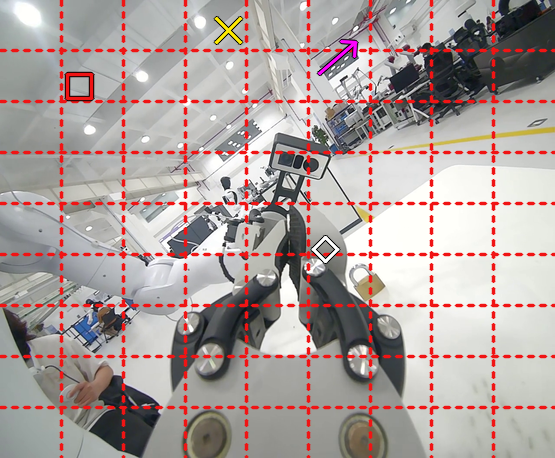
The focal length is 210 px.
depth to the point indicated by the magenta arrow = 18.2 feet
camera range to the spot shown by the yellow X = 11.1 feet
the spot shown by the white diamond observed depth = 0.3 feet
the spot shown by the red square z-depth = 8.2 feet
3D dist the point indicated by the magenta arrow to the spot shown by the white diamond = 24.7 feet
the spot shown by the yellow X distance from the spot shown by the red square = 8.1 feet
